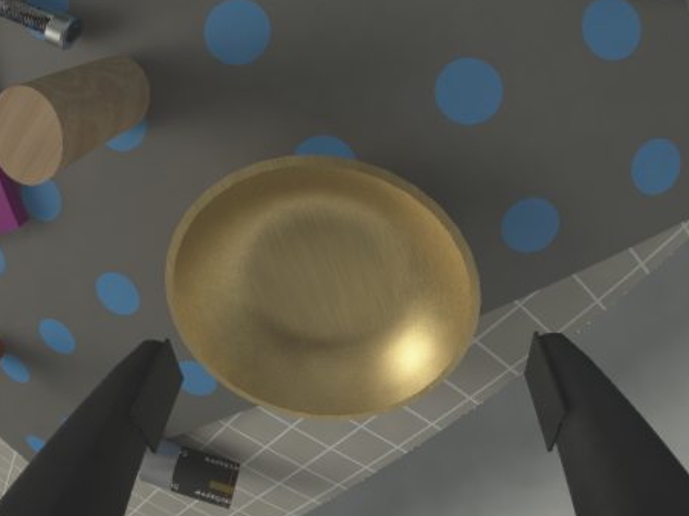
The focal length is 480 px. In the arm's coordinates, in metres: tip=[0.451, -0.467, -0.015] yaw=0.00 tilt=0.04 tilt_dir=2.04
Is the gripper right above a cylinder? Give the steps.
Cylinder: pixel (64, 116)
Spot straight below the gripper: (357, 271)
Offset right in the image ≈ -0.067 m
Offset up in the image ≈ 0.072 m
Image right, in the arm's axes = (cos(yaw), sin(yaw)) = (cos(0.00), sin(0.00)) = (1.000, 0.000)
Image up, in the arm's axes = (-sin(yaw), cos(yaw)) = (0.000, 1.000)
Move = offset right × image right + offset up × image up = -0.067 × (1.000, 0.000) + 0.072 × (0.000, 1.000) = (-0.067, 0.072) m
New position = tip + move = (0.451, -0.467) + (-0.067, 0.072) = (0.384, -0.395) m
Distance to move = √((-0.067)² + 0.072²) = 0.098 m
Lined up (within 0.02 m)? 0.098 ≥ 0.02, so no
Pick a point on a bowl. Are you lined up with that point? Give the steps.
Bowl: pixel (323, 287)
Spot straight below the gripper: (357, 271)
Offset right in the image ≈ -0.013 m
Offset up in the image ≈ -0.007 m
Image right, in the arm's axes = (cos(yaw), sin(yaw)) = (cos(0.00), sin(0.00)) = (1.000, 0.000)
Image up, in the arm's axes = (-sin(yaw), cos(yaw)) = (0.000, 1.000)
Move = offset right × image right + offset up × image up = -0.013 × (1.000, 0.000) + (-0.007) × (0.000, 1.000) = (-0.013, -0.007) m
New position = tip + move = (0.451, -0.467) + (-0.013, -0.007) = (0.438, -0.474) m
Distance to move = √((-0.013)² + (-0.007)²) = 0.015 m
Lined up (within 0.02 m)? 0.015 < 0.02, so yes
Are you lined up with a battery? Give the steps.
Battery: pixel (190, 474)
Spot straight below the gripper: (357, 271)
Offset right in the image ≈ -0.089 m
Offset up in the image ≈ -0.107 m
Image right, in the arm's axes = (cos(yaw), sin(yaw)) = (cos(0.00), sin(0.00)) = (1.000, 0.000)
Image up, in the arm's axes = (-sin(yaw), cos(yaw)) = (0.000, 1.000)
Move = offset right × image right + offset up × image up = -0.089 × (1.000, 0.000) + (-0.107) × (0.000, 1.000) = (-0.089, -0.107) m
New position = tip + move = (0.451, -0.467) + (-0.089, -0.107) = (0.362, -0.574) m
Distance to move = √((-0.089)² + (-0.107)²) = 0.139 m
Lined up (within 0.02 m)? 0.139 ≥ 0.02, so no
